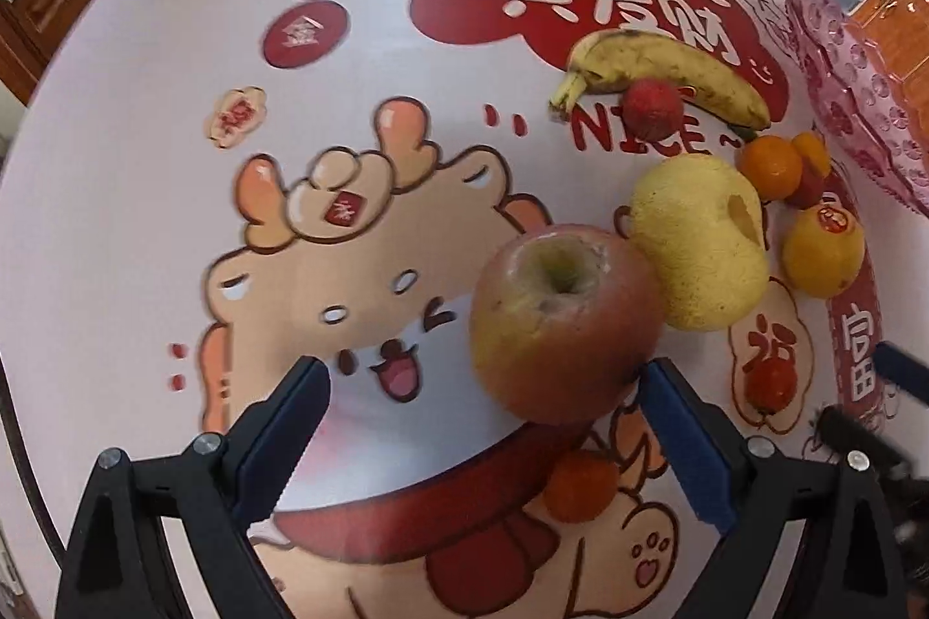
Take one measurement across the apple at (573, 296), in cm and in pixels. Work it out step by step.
True size ≈ 6.6 cm
Endpoints: (530, 421), (597, 227)
Size in the image = √((597 − 530)² + (421 − 227)²) = 205 px
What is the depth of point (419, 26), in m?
0.205
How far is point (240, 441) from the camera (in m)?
0.069
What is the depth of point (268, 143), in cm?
17.1
